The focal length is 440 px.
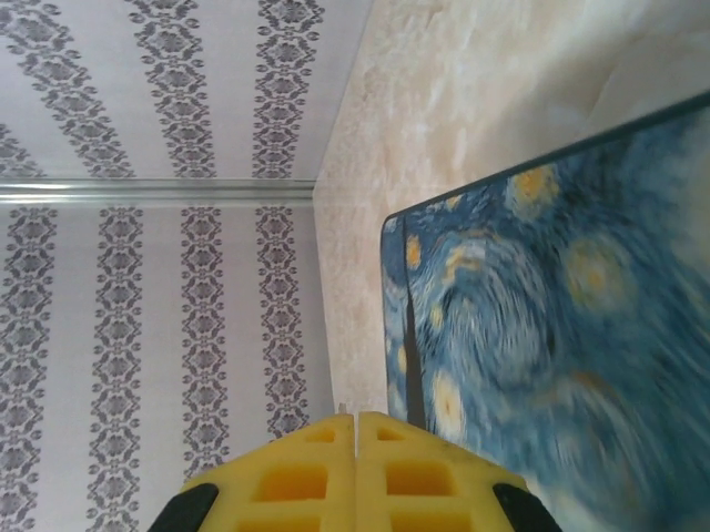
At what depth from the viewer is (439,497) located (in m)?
0.060

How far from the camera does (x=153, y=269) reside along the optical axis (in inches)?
29.76

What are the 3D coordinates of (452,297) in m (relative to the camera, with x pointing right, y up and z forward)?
(0.030, -0.008, 0.134)

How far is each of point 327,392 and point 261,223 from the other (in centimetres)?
33.6

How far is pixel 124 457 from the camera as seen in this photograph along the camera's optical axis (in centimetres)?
66.5

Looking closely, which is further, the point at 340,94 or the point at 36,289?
the point at 36,289

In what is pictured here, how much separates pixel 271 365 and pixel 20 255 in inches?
17.71

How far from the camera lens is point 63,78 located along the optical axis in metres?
0.526

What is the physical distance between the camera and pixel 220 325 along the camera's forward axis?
2.481 feet

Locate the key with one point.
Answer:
[340,408]

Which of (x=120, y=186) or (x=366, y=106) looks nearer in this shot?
(x=366, y=106)

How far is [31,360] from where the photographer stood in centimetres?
67.2

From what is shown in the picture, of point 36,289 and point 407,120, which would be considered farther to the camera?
point 36,289

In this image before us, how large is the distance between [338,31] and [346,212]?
0.692 feet

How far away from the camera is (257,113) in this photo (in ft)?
2.078

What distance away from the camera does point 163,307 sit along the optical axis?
74.3cm

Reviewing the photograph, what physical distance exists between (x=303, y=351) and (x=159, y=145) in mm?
413

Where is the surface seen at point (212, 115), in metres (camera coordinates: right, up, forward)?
(-0.206, 0.224, 0.628)

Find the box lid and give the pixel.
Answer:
[555,333]
